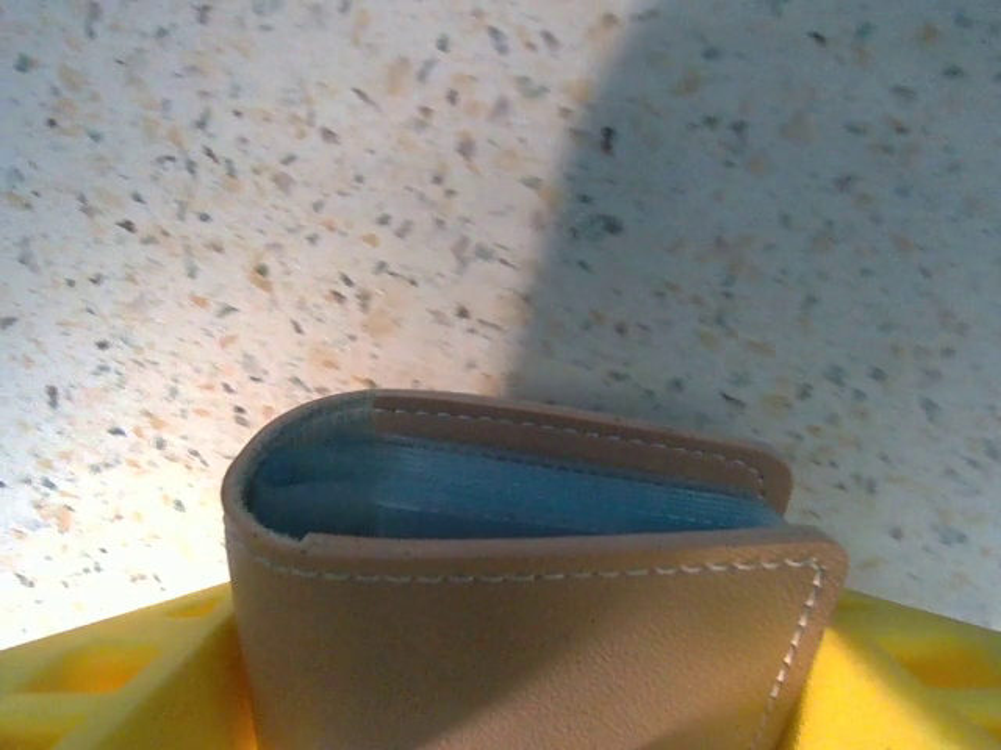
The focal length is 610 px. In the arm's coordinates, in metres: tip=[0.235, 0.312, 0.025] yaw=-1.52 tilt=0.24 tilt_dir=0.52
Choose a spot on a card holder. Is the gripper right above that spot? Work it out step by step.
Card holder: at (466, 571)
Going straight down, the gripper lands at: (511, 608)
Offset right in the picture ≈ -0.001 m
Offset up in the picture ≈ 0.024 m
Picture right, in the arm's axes = (cos(yaw), sin(yaw)) = (cos(-1.52), sin(-1.52)) = (0.051, -0.999)
Picture up, in the arm's axes = (-sin(yaw), cos(yaw)) = (0.999, 0.051)
Move = offset right · picture right + offset up · picture up = -0.001 · (0.051, -0.999) + 0.024 · (0.999, 0.051) = (0.024, 0.002) m
Goal = tip + move = (0.235, 0.312) + (0.024, 0.002) = (0.259, 0.314) m
Distance to move = √(0.024² + 0.002²) = 0.024 m
Lined up (within 0.02 m)? 0.024 ≥ 0.02, so no
